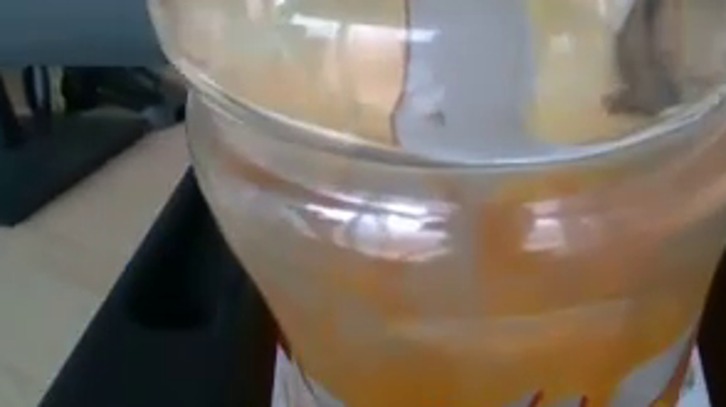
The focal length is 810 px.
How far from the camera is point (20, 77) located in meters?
0.809

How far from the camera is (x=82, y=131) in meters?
0.755

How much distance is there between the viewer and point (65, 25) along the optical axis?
0.618 metres

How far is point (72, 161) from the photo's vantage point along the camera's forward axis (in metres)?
0.701

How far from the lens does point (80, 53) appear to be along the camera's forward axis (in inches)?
24.31

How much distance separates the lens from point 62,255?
1.908 feet

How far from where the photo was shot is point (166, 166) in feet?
2.269

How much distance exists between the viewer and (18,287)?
0.549 m
